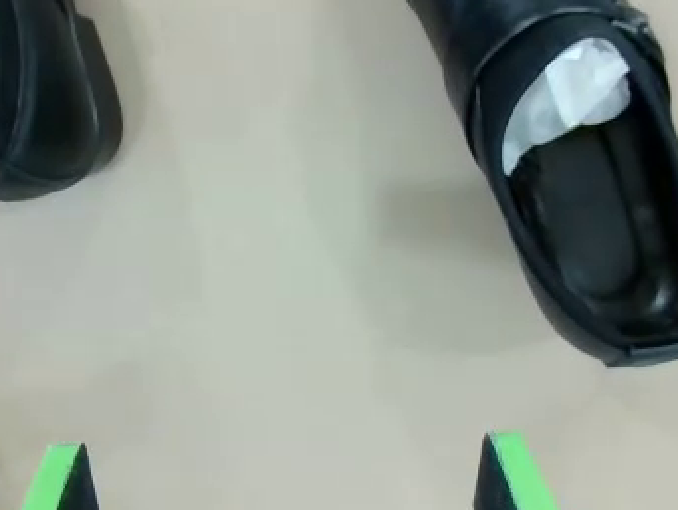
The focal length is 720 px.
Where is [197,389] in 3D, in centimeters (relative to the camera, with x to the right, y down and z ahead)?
(-7.3, 7.0, 36.5)

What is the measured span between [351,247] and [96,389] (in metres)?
0.164

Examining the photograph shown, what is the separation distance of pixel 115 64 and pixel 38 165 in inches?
3.09

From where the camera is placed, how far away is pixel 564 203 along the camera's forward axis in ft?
0.934

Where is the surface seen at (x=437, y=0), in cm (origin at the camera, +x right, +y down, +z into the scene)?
(3.7, -9.2, 25.2)

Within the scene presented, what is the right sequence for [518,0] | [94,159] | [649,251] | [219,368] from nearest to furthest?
[518,0]
[649,251]
[94,159]
[219,368]

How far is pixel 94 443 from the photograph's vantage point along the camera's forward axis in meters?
0.384

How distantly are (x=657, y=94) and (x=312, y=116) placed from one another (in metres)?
0.156

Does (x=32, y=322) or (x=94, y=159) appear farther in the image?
(x=32, y=322)

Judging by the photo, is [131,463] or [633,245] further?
[131,463]

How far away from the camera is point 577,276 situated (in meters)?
0.289

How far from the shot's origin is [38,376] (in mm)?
380

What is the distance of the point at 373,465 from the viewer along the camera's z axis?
35.8 cm

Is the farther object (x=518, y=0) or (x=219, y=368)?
(x=219, y=368)

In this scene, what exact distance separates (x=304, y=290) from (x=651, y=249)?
16.0 centimetres

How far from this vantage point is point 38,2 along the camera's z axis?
27.6 centimetres

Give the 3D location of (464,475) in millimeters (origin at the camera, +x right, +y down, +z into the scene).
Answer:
(65, 111, 351)

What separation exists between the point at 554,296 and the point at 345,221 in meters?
0.118

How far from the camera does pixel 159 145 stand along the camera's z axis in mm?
339

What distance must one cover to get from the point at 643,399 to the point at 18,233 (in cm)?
33.3

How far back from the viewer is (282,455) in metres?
0.365

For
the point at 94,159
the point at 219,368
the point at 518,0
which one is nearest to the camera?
the point at 518,0

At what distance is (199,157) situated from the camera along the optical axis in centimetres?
33.7
